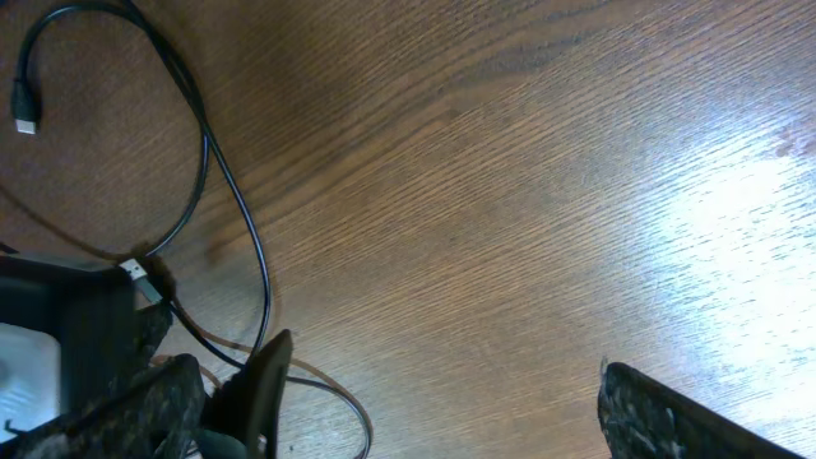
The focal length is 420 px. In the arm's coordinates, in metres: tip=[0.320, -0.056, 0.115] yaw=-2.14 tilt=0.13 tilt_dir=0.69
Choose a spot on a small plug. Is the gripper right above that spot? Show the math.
Small plug: at (23, 103)
Going straight down, the gripper lands at: (437, 206)
Gap right in the image ~ -0.216 m
Gap up in the image ~ 0.048 m
Image right, in the arm's axes = (cos(yaw), sin(yaw)) = (cos(-2.14), sin(-2.14)) = (-0.539, -0.842)
Image up, in the arm's axes = (-sin(yaw), cos(yaw)) = (0.842, -0.539)
Move = gap right * image right + gap up * image up = -0.216 * (-0.539, -0.842) + 0.048 * (0.842, -0.539) = (0.157, 0.156) m
Target = tip + move = (0.320, -0.056) + (0.157, 0.156) = (0.477, 0.100) m
Distance to move = sqrt(0.157**2 + 0.156**2) = 0.221 m
Lined up (within 0.02 m)? 0.221 >= 0.02, so no
